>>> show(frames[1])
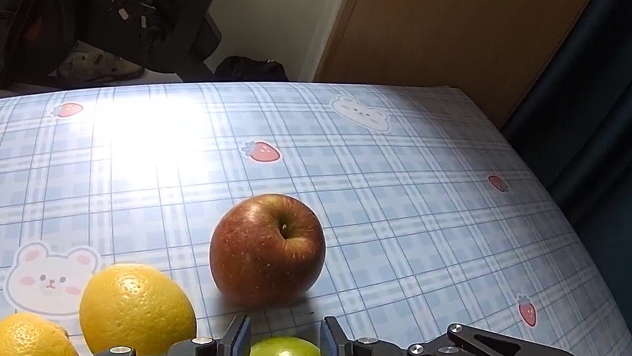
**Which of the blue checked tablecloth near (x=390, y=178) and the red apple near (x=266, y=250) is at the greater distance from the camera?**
blue checked tablecloth

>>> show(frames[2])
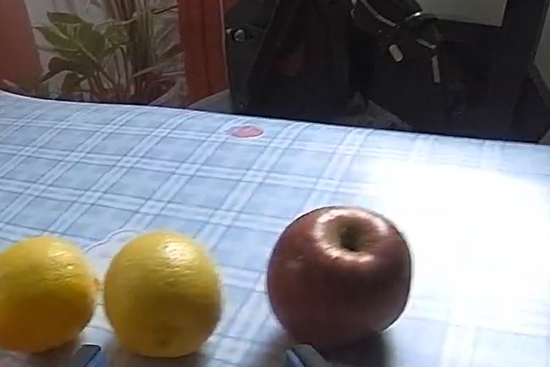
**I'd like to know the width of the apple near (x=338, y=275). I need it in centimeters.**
6.2

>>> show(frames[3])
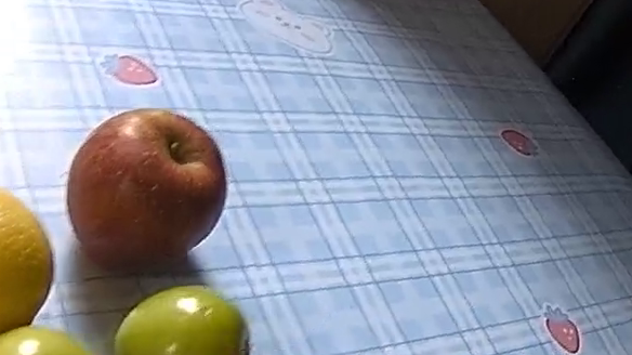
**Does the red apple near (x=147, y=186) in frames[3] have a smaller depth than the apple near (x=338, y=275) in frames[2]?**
no

